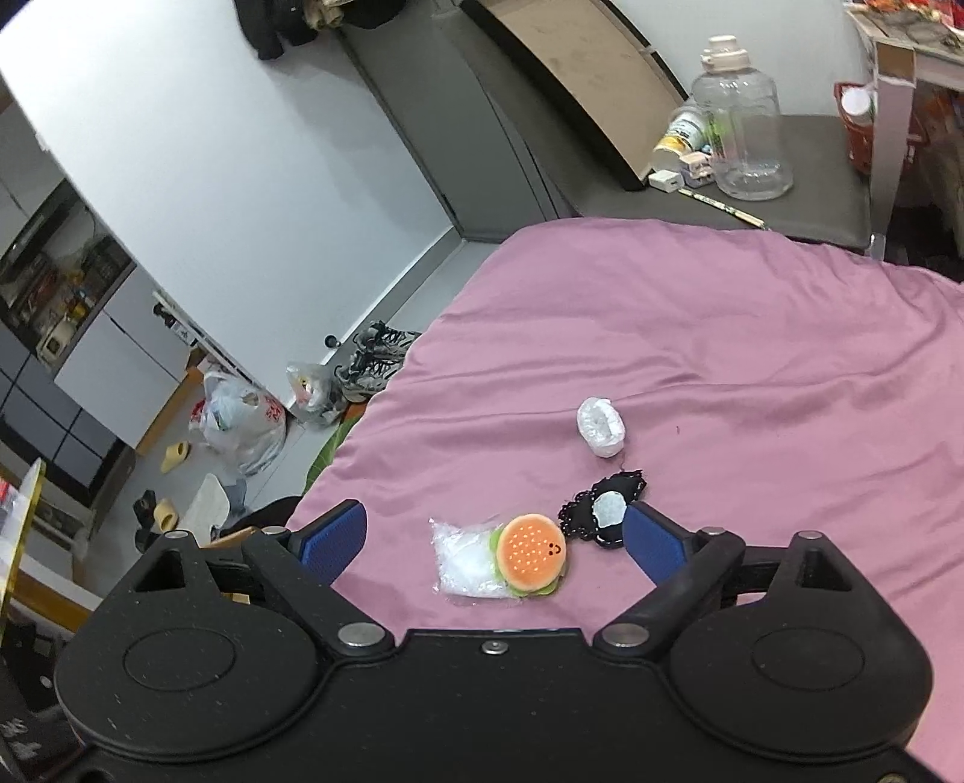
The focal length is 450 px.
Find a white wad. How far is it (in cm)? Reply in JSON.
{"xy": [602, 426], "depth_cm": 31.9}
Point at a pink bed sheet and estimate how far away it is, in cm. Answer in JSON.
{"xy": [724, 336], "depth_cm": 35.5}
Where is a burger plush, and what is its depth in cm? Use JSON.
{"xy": [533, 553], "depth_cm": 29.5}
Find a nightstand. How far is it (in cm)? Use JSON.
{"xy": [801, 170], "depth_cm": 47.5}
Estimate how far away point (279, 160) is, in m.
1.08
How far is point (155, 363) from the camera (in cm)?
185.8
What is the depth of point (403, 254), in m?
1.50
